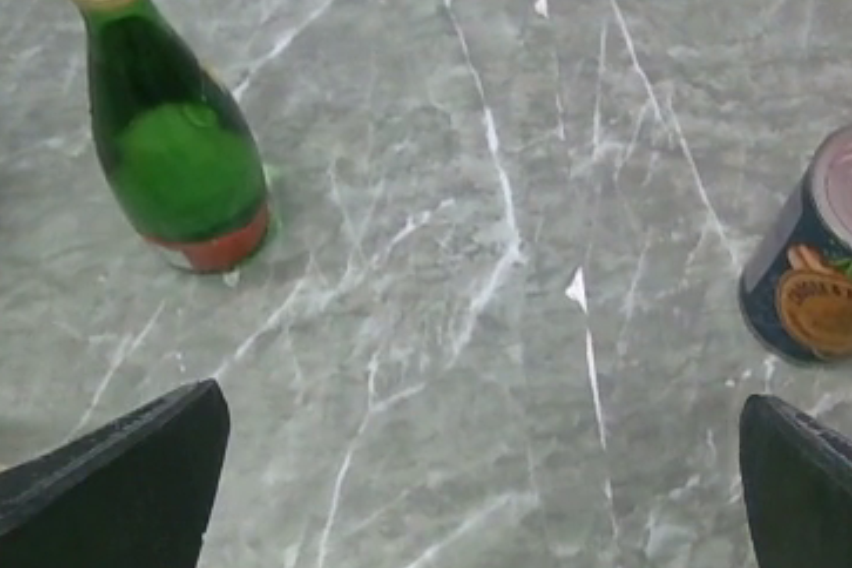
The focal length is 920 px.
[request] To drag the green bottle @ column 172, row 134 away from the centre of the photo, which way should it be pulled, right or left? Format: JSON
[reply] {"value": "left"}
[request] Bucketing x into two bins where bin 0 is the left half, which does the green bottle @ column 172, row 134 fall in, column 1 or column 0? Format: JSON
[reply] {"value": "column 0"}
